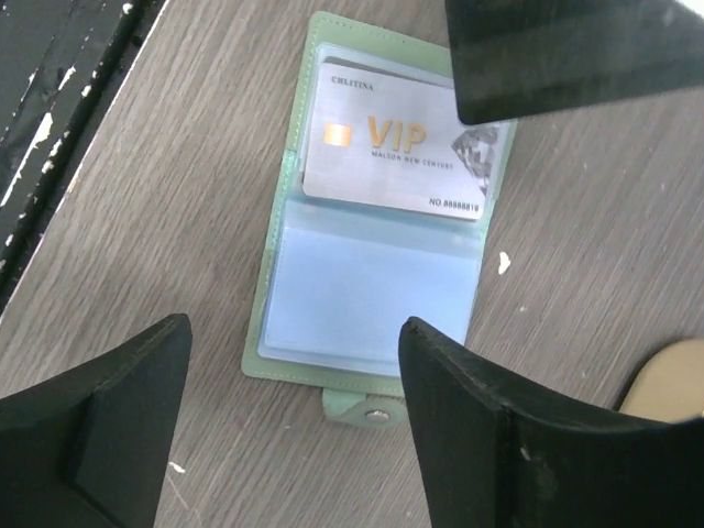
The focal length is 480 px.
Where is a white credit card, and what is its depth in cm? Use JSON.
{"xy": [394, 154], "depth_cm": 21.0}
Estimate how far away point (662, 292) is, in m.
0.256
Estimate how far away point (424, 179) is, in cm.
21.3
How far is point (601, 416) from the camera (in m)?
0.072
